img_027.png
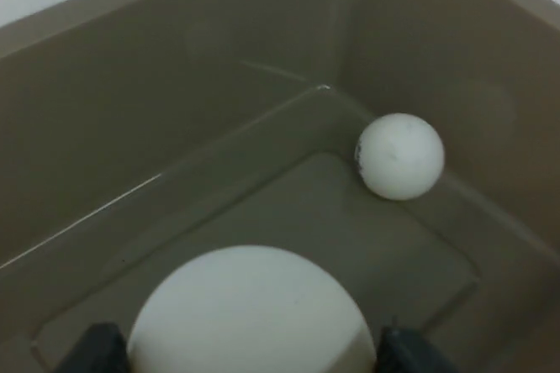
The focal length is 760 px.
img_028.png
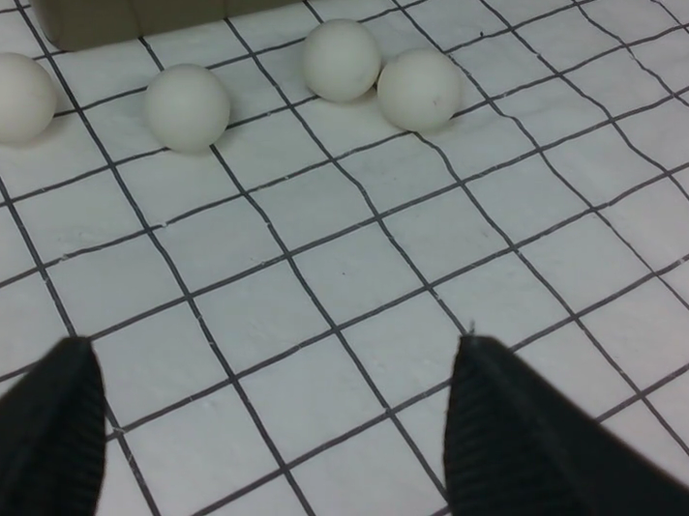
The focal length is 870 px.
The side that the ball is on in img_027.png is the right.
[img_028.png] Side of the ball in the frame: left.
